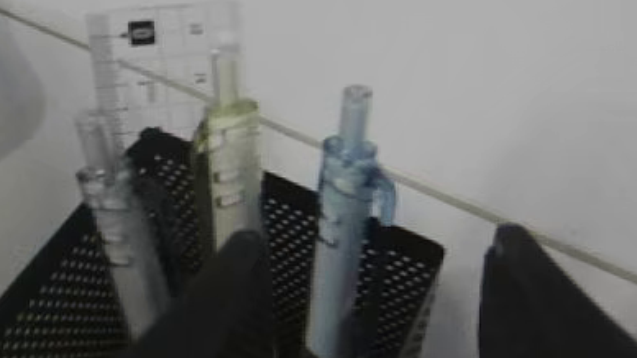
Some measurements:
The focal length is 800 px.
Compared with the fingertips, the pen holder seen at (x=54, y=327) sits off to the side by 6.4 cm left.
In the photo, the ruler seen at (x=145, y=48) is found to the left of the gripper.
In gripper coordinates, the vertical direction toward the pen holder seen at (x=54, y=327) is down.
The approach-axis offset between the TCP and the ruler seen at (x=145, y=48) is 5.1 cm.
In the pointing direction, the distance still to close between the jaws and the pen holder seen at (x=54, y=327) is 3.2 cm.
